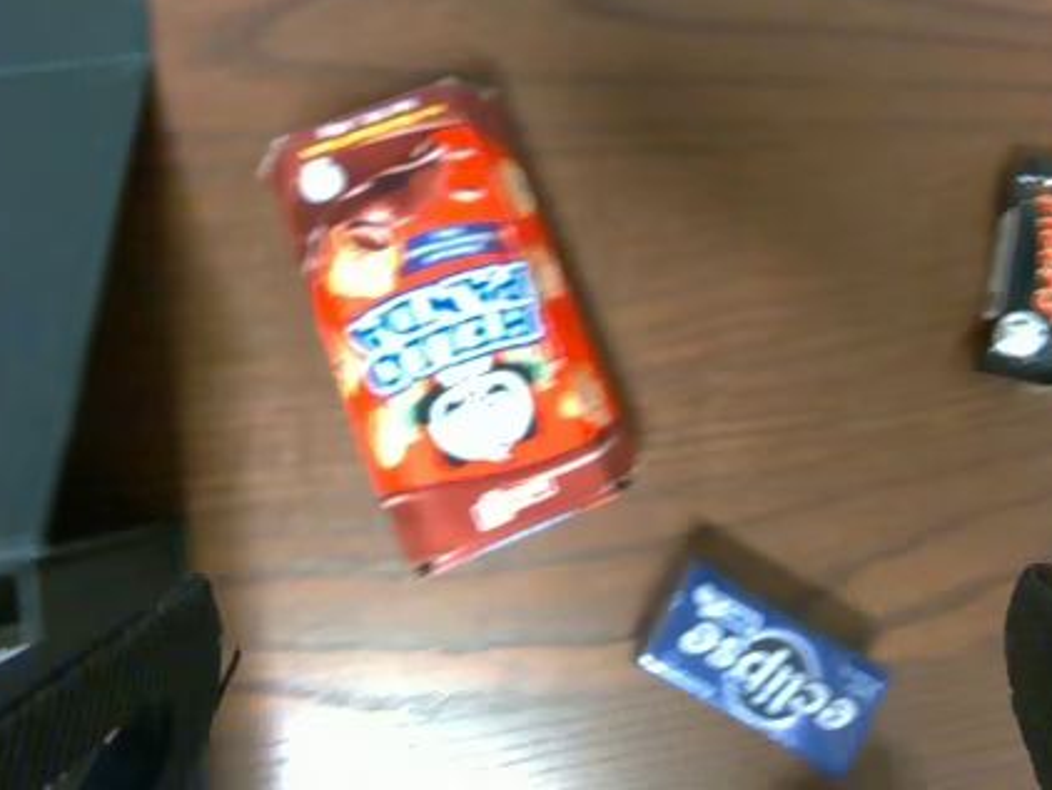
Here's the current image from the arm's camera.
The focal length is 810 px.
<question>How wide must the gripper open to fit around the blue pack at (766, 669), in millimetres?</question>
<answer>37mm</answer>
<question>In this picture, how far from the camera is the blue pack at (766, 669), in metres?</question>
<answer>The camera is 0.263m from the blue pack at (766, 669).</answer>
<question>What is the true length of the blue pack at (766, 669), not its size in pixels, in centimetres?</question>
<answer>close to 7.8cm</answer>
